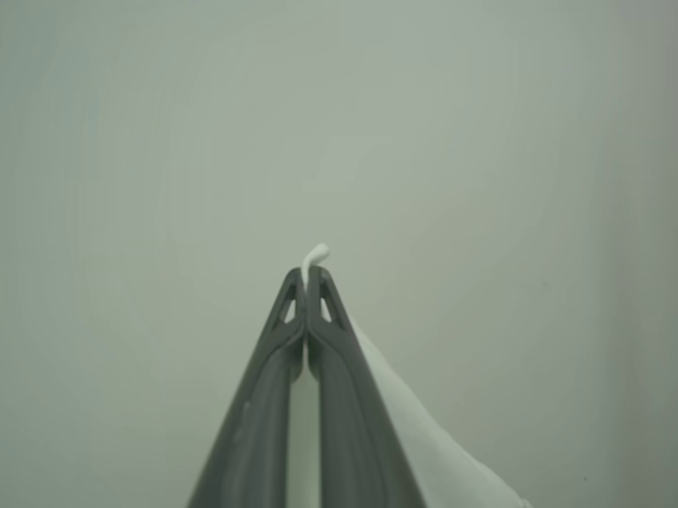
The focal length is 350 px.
**Question:** Which sits further from the lens, the spot at pixel (571, 319) or the plain pale wall at (61, 154)?
a) the plain pale wall at (61, 154)
b) the spot at pixel (571, 319)
**Answer:** b

**Question:** Estimate how far the spot at pixel (109, 482) lies from the plain pale wall at (61, 154) in the physical scene.
a) 37.0 centimetres
b) 17.1 centimetres
**Answer:** a

**Question:** please estimate depth for the spot at pixel (450, 221)
a) 13.3 centimetres
b) 108.5 centimetres
c) 26.8 centimetres
d) 54.0 centimetres
**Answer:** d

**Question:** depth from camera for the spot at pixel (645, 123)
a) 65.3 centimetres
b) 7.2 centimetres
c) 15.0 centimetres
d) 31.3 centimetres
**Answer:** a

**Question:** how far past the spot at pixel (109, 482) is the spot at pixel (621, 486), depth-wise
a) 32.6 centimetres
b) 7.3 centimetres
c) 15.4 centimetres
**Answer:** a

**Question:** How far is the spot at pixel (40, 46) from me, looking through this camera?
a) 23.5 centimetres
b) 36.9 centimetres
**Answer:** b

**Question:** the camera and the spot at pixel (197, 87) more than 20 centimetres apart?
a) Yes
b) No
**Answer:** a

**Question:** Can you measure the spot at pixel (197, 87) to the spot at pixel (571, 319)?
a) 710.3 centimetres
b) 68.3 centimetres
c) 325.5 centimetres
d) 149.1 centimetres
**Answer:** b

